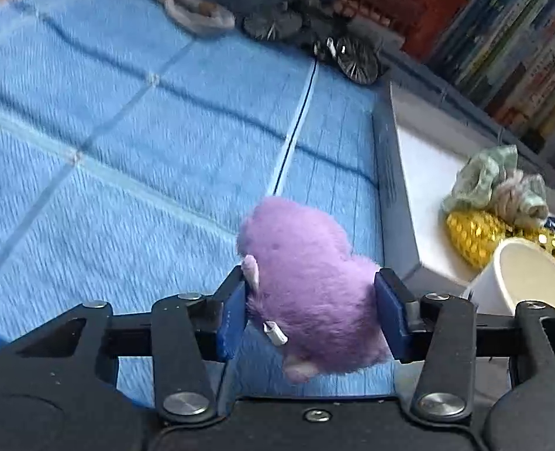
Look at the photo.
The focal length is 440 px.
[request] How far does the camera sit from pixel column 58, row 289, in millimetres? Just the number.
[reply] 171
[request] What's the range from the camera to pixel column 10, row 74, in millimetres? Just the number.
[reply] 225
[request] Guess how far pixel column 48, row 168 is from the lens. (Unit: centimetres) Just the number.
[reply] 20
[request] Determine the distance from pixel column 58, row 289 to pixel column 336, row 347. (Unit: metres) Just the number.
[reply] 0.12
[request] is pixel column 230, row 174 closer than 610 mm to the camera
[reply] yes
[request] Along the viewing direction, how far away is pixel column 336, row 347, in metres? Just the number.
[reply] 0.13
